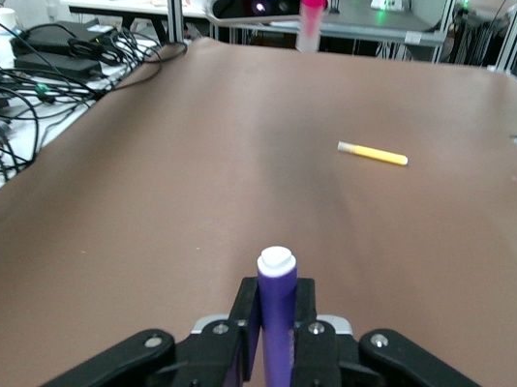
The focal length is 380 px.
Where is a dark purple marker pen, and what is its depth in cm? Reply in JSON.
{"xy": [277, 311], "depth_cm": 14.5}
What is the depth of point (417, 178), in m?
0.666
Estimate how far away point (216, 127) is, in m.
0.781
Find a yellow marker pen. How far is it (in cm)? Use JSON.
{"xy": [372, 154], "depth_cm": 71.7}
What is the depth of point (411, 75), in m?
1.236
